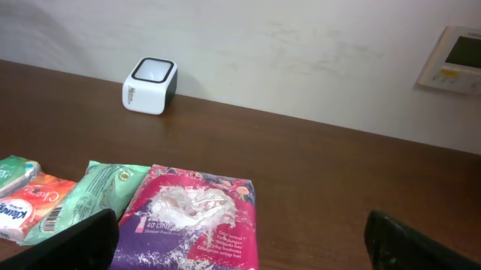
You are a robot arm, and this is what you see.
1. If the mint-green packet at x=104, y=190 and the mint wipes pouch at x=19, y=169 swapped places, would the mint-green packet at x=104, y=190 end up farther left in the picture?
yes
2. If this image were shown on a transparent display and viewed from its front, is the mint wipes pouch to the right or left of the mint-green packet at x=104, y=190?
left
